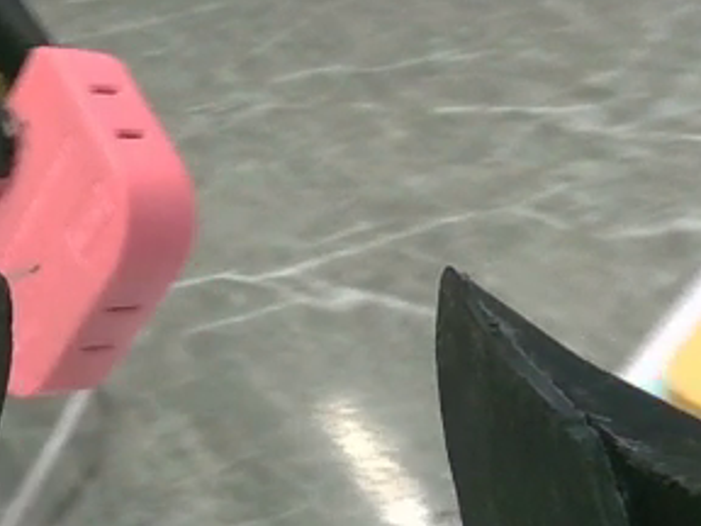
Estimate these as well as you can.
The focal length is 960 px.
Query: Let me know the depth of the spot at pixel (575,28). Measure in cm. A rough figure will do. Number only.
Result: 55
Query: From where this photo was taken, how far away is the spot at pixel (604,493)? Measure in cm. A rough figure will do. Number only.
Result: 8
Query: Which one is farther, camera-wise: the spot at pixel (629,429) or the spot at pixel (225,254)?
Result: spot at pixel (225,254)
